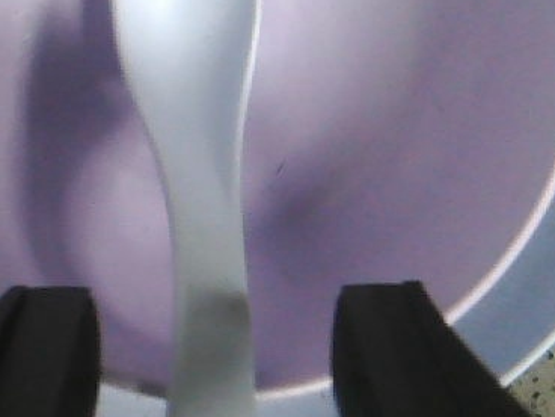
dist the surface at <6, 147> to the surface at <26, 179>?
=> 0.3 in
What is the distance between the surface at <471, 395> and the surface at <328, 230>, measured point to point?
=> 3.3 in
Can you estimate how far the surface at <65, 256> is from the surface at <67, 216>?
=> 0.4 in
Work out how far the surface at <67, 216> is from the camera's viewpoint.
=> 6.2 in
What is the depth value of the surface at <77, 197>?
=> 6.3 in
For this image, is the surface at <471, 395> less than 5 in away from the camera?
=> yes
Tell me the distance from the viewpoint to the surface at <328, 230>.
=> 6.8 in
